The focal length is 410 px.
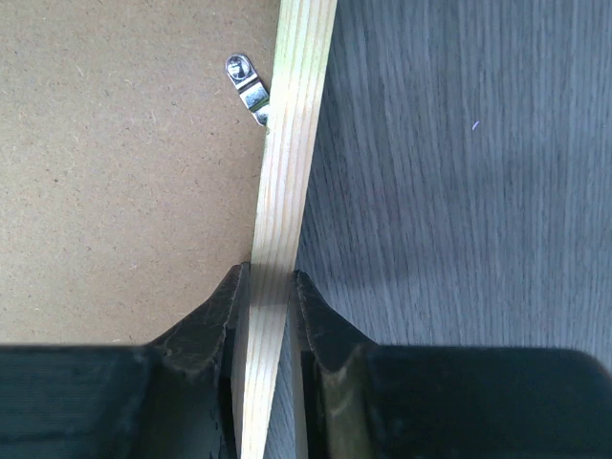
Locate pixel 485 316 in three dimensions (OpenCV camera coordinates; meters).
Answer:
(0.071, 0.034, 0.168)

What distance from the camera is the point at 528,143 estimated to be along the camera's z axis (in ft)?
0.47

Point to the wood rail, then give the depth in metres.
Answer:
[292, 143], 0.124 metres

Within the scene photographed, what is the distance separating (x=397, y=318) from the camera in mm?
168

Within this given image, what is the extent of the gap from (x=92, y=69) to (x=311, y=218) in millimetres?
88

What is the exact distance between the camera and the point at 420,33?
5.05 inches

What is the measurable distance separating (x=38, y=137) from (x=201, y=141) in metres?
0.06

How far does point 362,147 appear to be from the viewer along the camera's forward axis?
0.465 feet

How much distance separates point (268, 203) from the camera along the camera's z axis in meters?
0.13

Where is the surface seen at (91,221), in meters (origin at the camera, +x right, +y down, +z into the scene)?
(-0.078, -0.003, 0.145)

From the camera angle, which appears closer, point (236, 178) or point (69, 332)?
point (236, 178)

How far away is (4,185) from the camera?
14.0 centimetres

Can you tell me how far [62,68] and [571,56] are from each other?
0.16 metres

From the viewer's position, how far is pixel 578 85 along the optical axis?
0.13 m

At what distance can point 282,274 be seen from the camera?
0.454ft

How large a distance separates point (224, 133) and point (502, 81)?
3.55 inches

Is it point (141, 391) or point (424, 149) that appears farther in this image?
point (424, 149)

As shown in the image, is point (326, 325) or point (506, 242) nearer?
point (326, 325)
